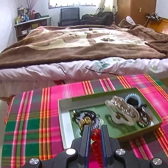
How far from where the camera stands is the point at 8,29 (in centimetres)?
175.5

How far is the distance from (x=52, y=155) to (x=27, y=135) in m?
0.087

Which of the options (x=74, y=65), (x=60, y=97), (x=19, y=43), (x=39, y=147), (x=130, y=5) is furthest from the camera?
(x=130, y=5)

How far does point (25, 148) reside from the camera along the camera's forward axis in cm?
22.9

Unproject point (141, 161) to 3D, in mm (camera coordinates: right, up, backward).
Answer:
(39, -53, -62)

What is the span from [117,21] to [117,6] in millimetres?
373

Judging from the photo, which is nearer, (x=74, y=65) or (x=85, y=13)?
(x=74, y=65)

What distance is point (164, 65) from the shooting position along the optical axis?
0.728m

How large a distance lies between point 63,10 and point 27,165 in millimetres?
2832

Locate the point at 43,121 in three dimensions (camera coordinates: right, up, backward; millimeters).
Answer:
(-111, -97, -298)

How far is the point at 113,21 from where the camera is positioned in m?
2.339

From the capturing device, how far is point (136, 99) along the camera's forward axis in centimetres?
32.1

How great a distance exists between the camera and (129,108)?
0.872ft

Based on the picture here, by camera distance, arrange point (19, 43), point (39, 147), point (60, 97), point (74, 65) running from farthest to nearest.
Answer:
point (19, 43), point (74, 65), point (60, 97), point (39, 147)

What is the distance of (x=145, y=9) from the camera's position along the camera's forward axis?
169.2cm

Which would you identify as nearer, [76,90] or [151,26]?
[76,90]

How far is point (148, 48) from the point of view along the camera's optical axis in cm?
97.5

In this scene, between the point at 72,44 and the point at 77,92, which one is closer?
the point at 77,92

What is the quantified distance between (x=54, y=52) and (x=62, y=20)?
198.8 cm

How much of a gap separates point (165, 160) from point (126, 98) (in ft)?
0.665

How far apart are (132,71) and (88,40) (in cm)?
57.0

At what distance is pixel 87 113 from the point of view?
293mm

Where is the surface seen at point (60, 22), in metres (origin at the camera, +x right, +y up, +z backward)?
(-0.535, 1.345, -2.336)
